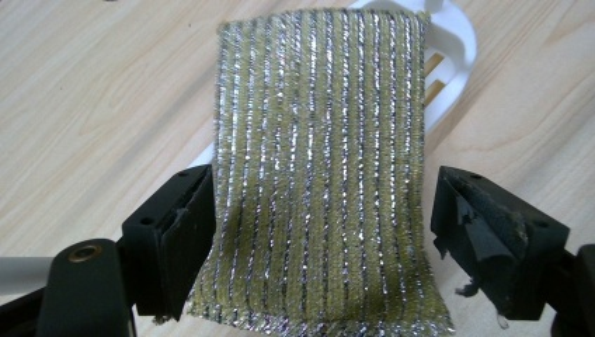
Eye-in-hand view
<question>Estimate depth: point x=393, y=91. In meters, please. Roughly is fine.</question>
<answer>0.11m</answer>
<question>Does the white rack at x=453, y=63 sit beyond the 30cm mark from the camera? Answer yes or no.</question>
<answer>no</answer>
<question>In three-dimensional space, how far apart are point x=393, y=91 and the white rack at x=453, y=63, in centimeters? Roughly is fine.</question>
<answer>5cm</answer>
